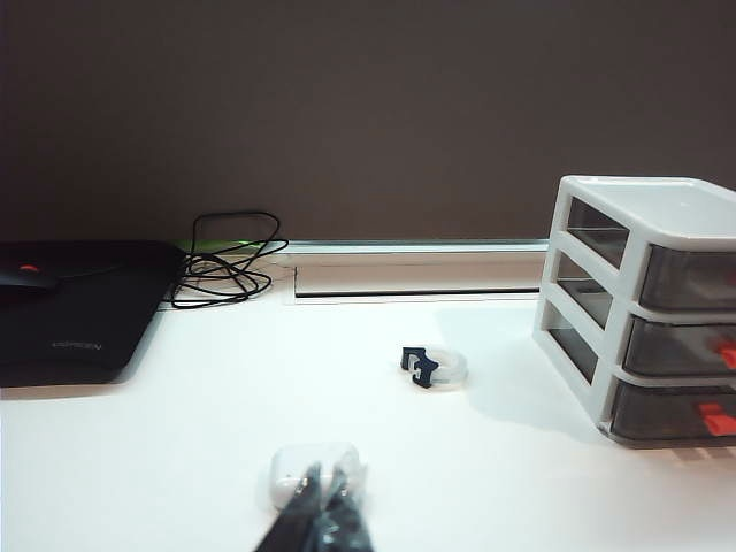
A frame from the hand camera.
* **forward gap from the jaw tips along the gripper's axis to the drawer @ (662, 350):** 23 centimeters
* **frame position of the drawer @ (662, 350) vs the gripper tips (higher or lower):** higher
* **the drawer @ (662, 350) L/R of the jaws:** right
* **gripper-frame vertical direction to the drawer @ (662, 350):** down
